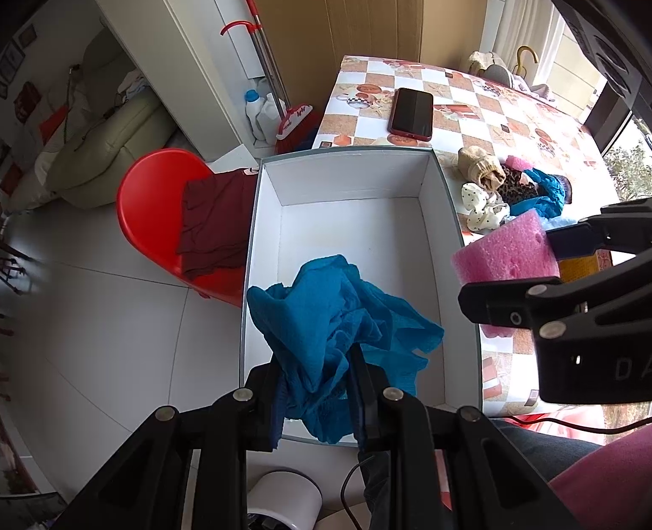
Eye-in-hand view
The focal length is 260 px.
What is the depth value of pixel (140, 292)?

About 985 millimetres.

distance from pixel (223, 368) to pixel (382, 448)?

About 920 millimetres.

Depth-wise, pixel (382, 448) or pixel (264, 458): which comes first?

Pixel (382, 448).

